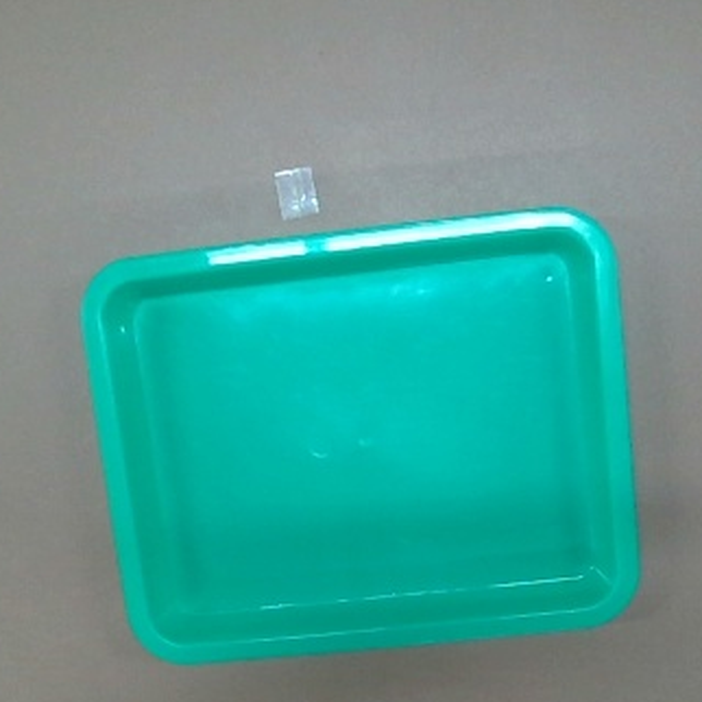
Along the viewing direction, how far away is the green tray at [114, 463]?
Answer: 21.5 in
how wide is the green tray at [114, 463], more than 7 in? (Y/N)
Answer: Y
